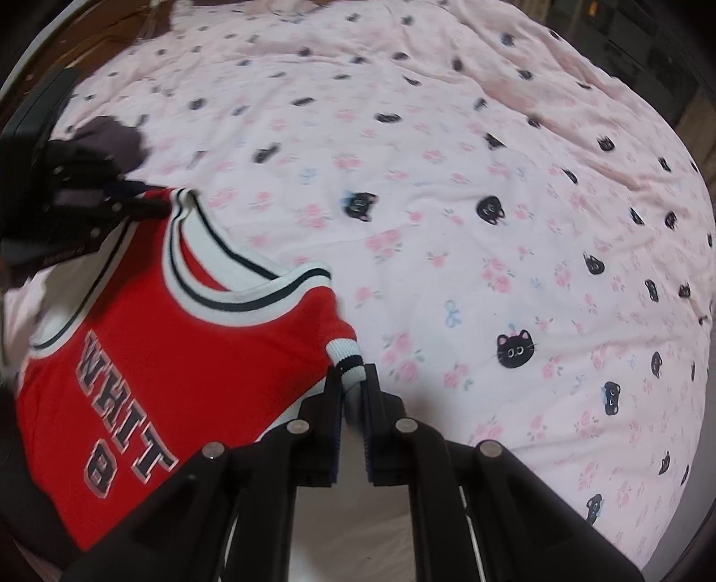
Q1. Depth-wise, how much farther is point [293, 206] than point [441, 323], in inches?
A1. Roughly 1.6 inches

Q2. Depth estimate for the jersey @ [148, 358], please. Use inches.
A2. Roughly 5.7 inches

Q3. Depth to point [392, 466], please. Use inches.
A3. Roughly 2.6 inches

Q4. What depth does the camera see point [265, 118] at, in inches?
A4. Roughly 11.1 inches

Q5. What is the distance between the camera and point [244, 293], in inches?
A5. Roughly 6.2 inches

